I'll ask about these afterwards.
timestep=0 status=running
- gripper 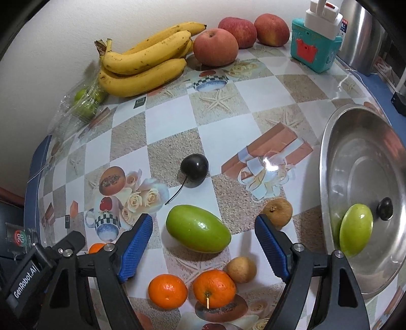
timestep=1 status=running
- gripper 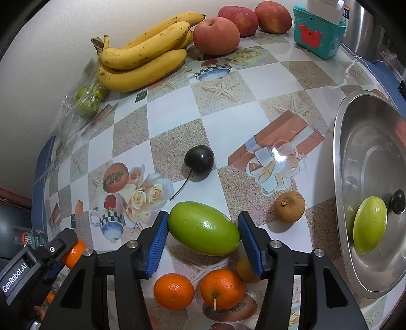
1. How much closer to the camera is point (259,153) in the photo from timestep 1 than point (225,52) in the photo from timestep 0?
39 mm
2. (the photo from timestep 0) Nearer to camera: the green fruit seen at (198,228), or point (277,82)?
the green fruit seen at (198,228)
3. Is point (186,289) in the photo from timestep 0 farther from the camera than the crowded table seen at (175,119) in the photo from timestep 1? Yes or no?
no
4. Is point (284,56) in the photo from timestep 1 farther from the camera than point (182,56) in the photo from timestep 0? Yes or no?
no
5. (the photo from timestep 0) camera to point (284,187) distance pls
138 mm
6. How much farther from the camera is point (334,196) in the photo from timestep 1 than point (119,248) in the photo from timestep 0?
35 mm
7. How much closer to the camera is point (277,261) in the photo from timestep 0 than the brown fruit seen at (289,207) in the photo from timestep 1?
30 mm
